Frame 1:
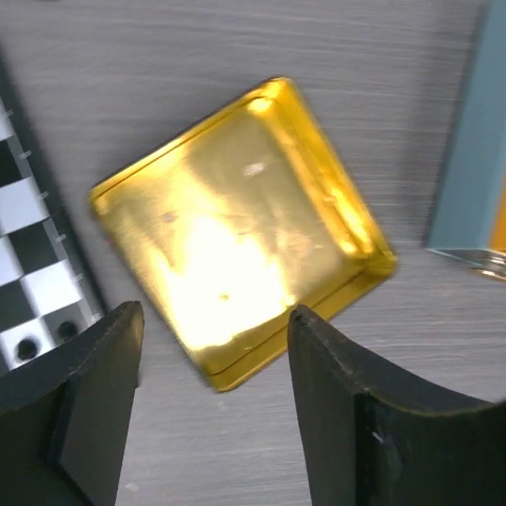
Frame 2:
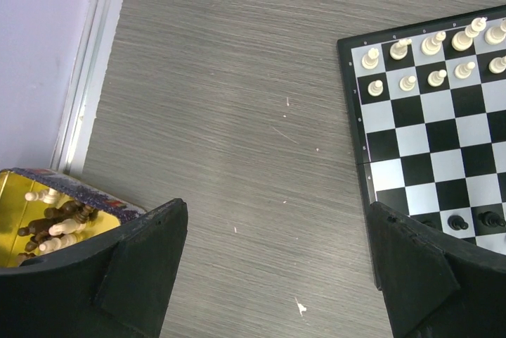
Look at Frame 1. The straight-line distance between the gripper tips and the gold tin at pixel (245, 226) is 225 millimetres.
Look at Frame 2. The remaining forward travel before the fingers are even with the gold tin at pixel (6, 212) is 122 millimetres.
